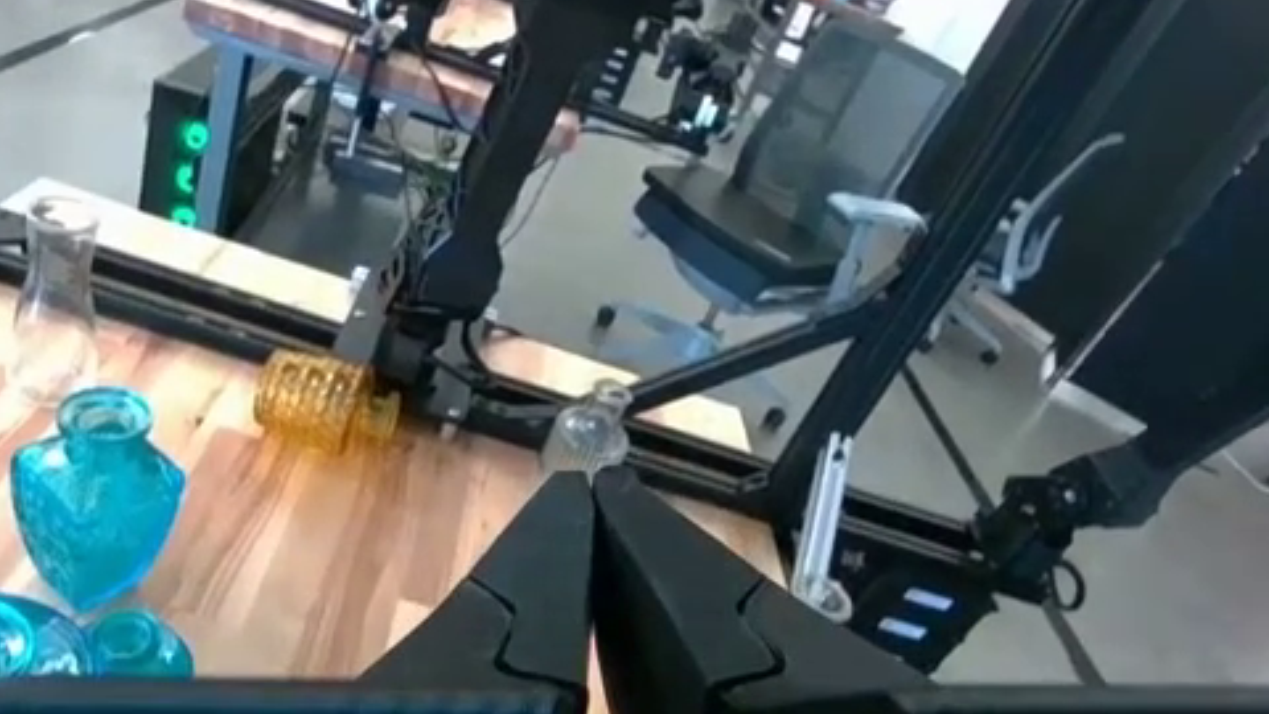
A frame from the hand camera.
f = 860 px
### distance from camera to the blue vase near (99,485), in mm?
Approximately 448 mm.

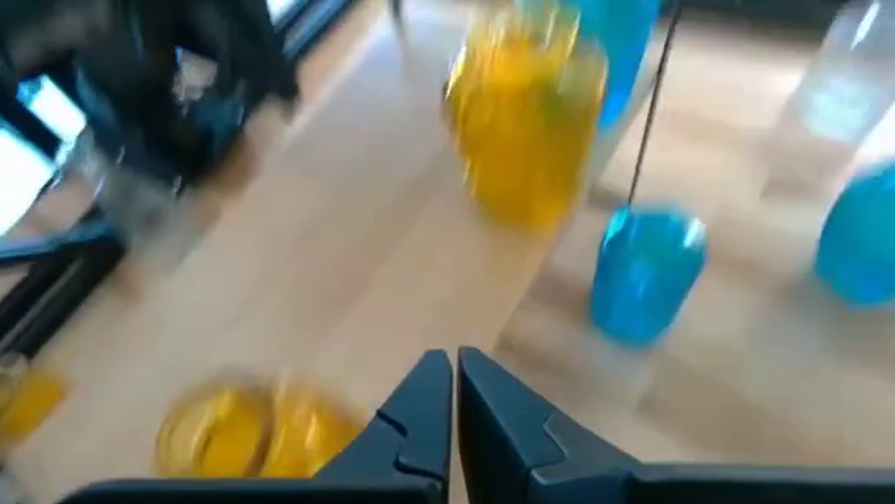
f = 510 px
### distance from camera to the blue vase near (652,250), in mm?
Approximately 313 mm.

